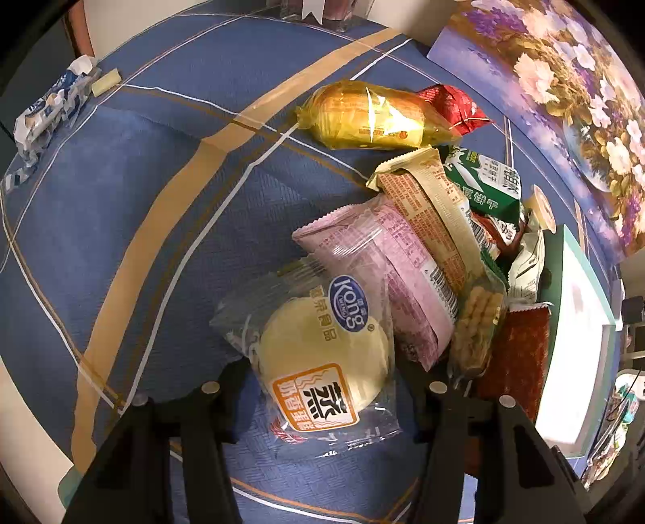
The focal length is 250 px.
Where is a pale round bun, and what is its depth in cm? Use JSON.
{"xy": [294, 346], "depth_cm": 8.3}
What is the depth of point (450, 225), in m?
0.12
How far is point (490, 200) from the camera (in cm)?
13.5
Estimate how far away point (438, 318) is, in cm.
10.8
